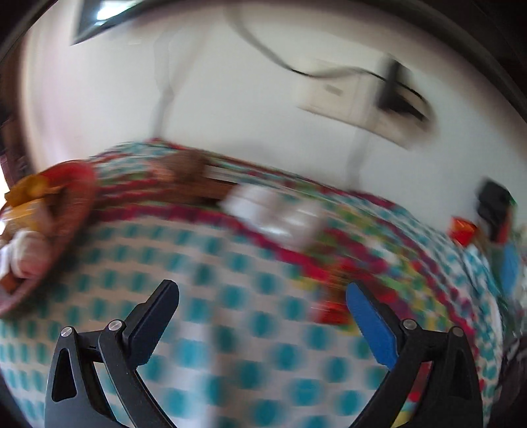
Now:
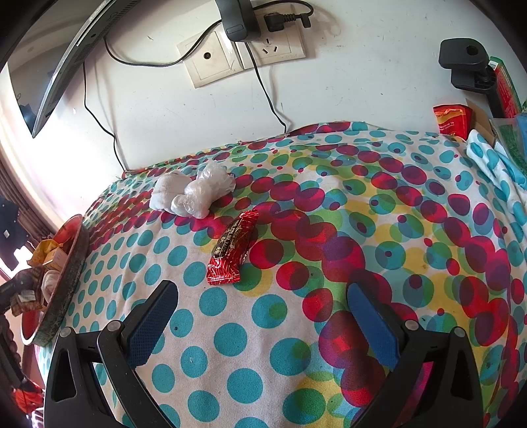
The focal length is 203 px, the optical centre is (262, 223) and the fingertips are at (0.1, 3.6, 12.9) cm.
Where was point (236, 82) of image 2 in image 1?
[342, 129]
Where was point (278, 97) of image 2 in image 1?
[366, 163]
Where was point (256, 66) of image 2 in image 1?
[369, 130]
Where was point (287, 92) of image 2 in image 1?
[374, 162]
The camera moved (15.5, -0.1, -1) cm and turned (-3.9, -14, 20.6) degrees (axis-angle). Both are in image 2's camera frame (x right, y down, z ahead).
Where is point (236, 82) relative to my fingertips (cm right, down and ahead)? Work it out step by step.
Same point in image 1: (342, 129)
Lens distortion: too large to triangulate
Estimated depth ~ 23.8 cm
Right of the camera ~ -3.8 cm
Down from the camera ~ -20.3 cm
From the fingertips = (right, down, depth) - fingertips = (-3.8, -20.3, 23.8) - (0.1, 3.6, 12.9) = (-3.9, -23.9, 10.9) cm
Would closing now pinch that exact spot? no
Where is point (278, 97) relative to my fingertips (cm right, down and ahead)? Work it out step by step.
Same point in image 1: (366, 163)
Lens distortion: too large to triangulate
Estimated depth ~ 24.9 cm
Right of the camera ~ 2.2 cm
Down from the camera ~ -17.9 cm
From the fingertips = (right, down, depth) - fingertips = (2.2, -17.9, 24.9) - (0.1, 3.6, 12.9) = (2.1, -21.5, 12.0) cm
Would closing now pinch that exact spot? no
